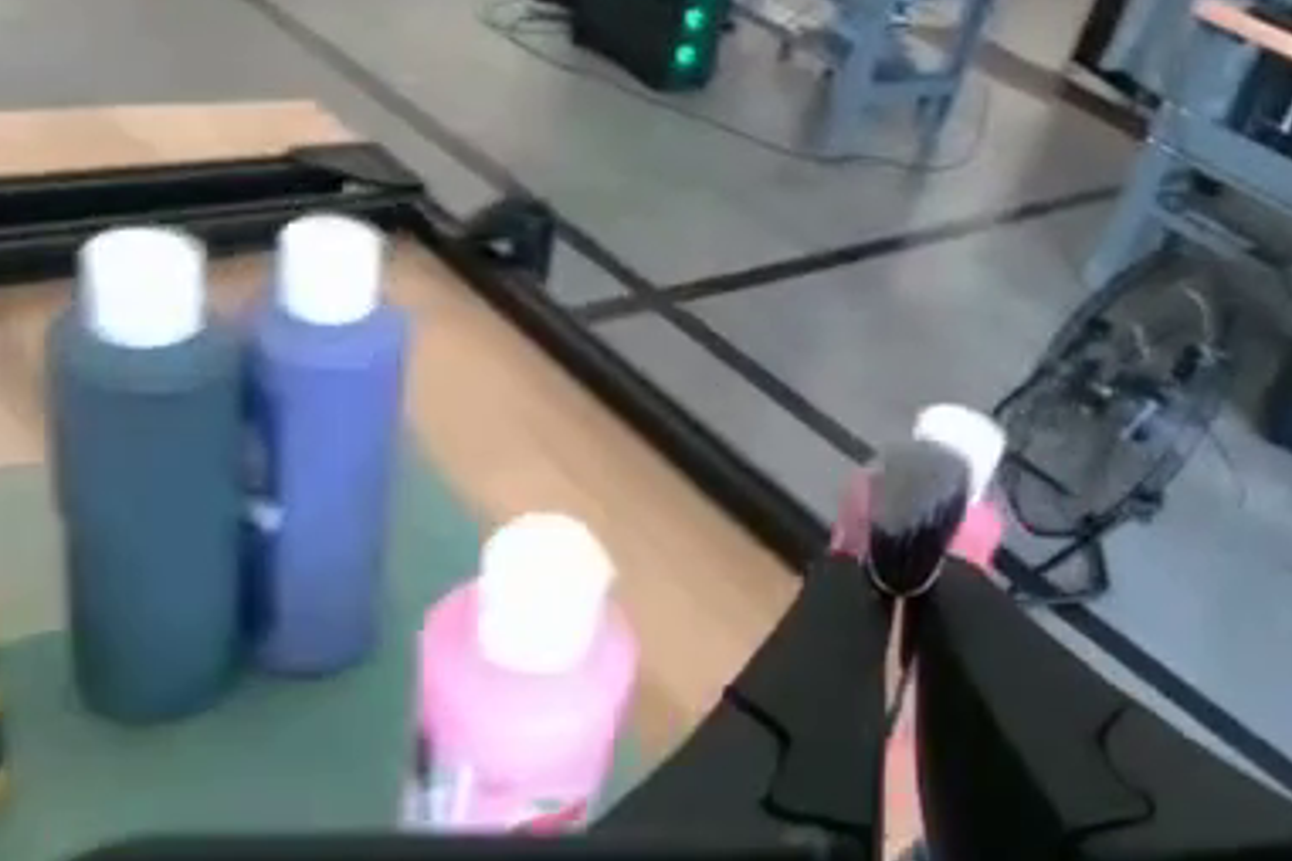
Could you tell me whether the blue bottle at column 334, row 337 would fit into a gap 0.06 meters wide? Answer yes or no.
yes
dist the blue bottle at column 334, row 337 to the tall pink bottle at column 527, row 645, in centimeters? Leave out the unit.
13.8
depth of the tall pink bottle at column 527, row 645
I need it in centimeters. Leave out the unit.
23.7
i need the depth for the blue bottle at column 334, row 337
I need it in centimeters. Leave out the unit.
32.4
